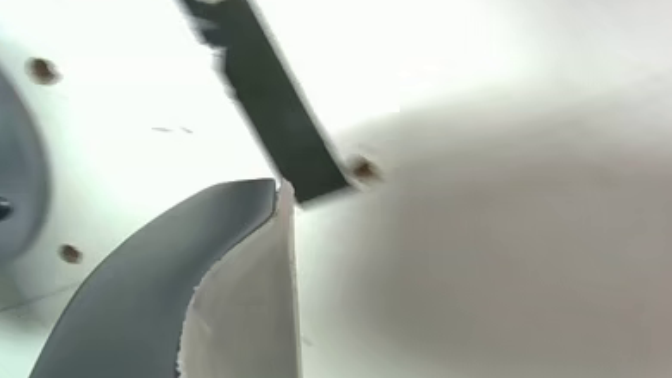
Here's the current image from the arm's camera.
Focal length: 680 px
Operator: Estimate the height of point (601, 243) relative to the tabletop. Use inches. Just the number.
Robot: 0
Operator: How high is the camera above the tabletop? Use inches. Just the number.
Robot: 7
